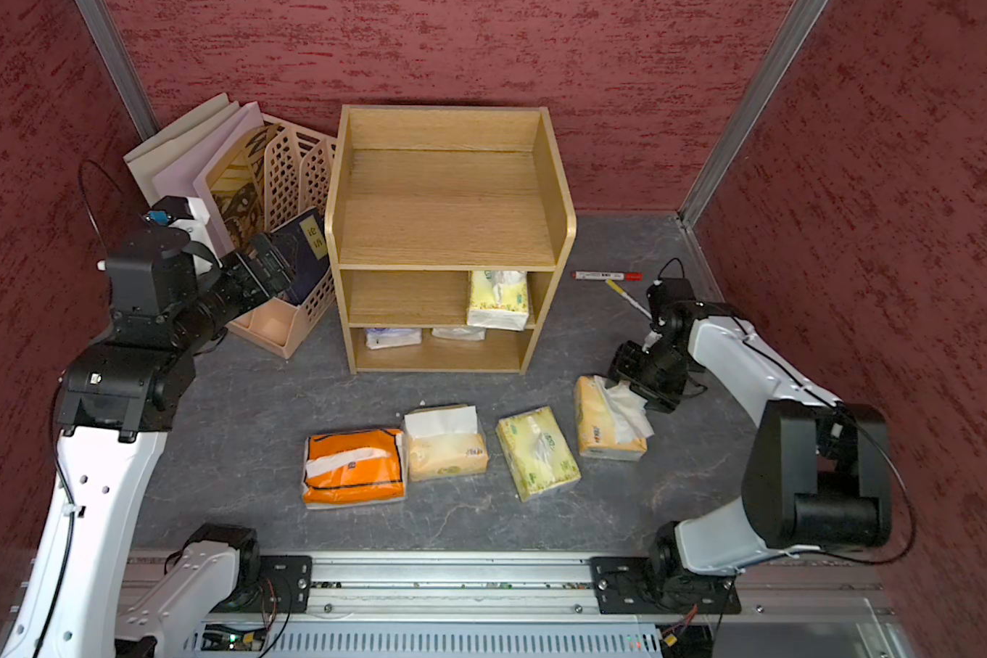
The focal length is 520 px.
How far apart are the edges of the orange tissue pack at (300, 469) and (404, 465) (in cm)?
15.6
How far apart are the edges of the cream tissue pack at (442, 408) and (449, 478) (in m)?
0.110
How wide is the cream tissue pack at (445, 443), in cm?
12.8
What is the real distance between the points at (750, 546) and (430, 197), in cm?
57.0
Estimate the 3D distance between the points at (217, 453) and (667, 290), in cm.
75.8
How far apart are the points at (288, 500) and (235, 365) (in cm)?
27.4
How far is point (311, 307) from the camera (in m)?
0.999
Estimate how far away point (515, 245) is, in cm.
74.8
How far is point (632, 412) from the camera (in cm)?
86.4
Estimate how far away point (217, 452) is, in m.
0.878
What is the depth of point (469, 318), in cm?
82.3
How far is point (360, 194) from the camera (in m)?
0.806
